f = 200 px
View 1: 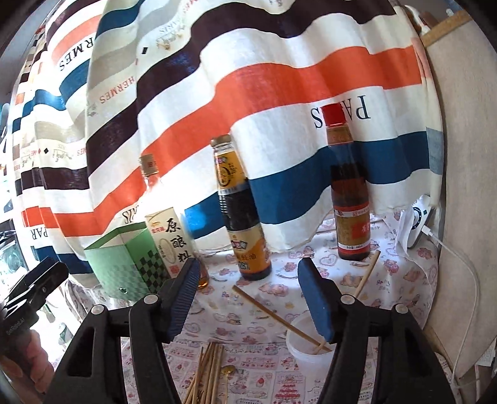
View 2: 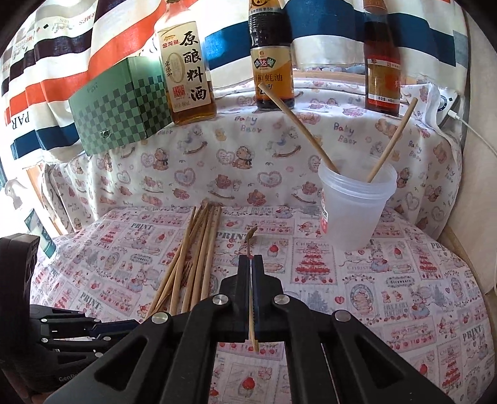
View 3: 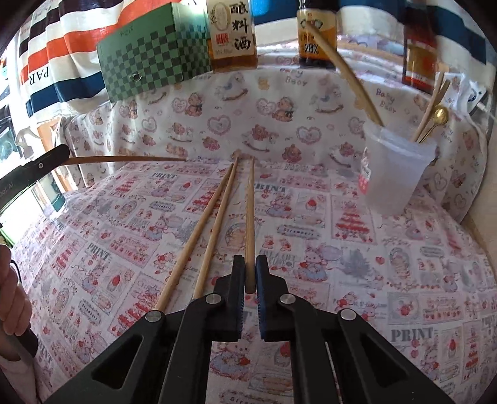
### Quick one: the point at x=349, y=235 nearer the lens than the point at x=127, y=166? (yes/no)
Yes.

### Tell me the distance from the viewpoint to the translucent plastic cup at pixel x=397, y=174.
Around 16.1 centimetres.

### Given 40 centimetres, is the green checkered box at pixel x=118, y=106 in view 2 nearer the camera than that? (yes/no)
Yes.

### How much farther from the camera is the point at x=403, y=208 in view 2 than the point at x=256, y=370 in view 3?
16.4 centimetres.

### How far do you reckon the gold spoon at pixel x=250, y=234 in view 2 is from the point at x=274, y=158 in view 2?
Around 11.0 centimetres.

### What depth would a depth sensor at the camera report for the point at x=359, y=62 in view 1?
Around 18.2 centimetres.

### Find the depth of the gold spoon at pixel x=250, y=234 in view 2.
Around 26.7 centimetres.

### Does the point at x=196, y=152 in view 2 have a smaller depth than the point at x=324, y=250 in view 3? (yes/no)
No.

